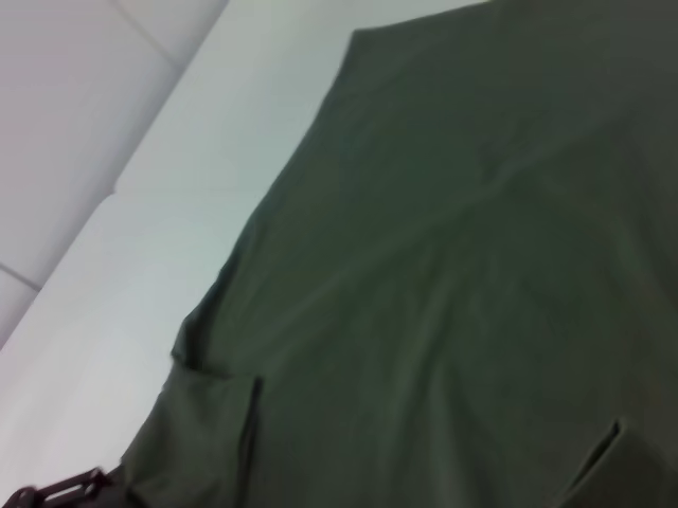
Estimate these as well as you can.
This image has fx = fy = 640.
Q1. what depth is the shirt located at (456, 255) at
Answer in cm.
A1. 44.5

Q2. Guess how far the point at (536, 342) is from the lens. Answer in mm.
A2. 370

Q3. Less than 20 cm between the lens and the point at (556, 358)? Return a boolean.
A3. False

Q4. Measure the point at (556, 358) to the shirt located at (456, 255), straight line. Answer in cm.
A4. 11.2

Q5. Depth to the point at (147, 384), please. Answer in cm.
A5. 57.9

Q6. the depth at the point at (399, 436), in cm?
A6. 38.8

